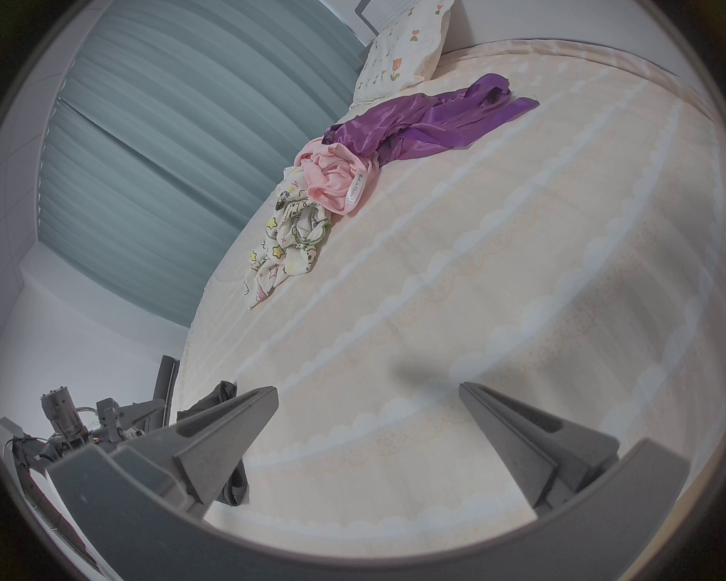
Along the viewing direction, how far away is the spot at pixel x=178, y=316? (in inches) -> Approx. 75 inches.
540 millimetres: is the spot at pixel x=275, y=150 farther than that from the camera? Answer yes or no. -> Yes.
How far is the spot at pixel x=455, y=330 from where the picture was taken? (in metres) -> Approx. 0.13 metres.
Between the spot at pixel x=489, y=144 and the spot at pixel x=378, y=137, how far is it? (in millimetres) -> Approx. 154 millimetres.
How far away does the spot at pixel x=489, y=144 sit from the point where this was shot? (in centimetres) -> Approx. 17 centimetres.
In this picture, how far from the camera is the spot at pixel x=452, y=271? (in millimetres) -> Approx. 145 millimetres.
